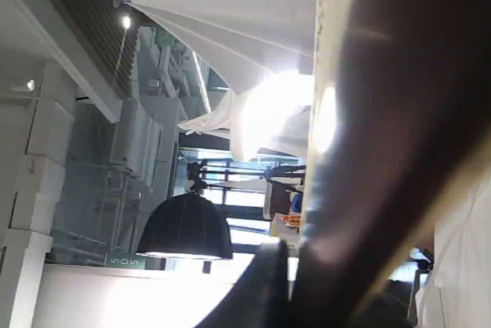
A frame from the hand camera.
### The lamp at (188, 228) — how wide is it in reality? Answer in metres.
0.63 m.

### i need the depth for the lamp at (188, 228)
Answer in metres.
3.87 m.

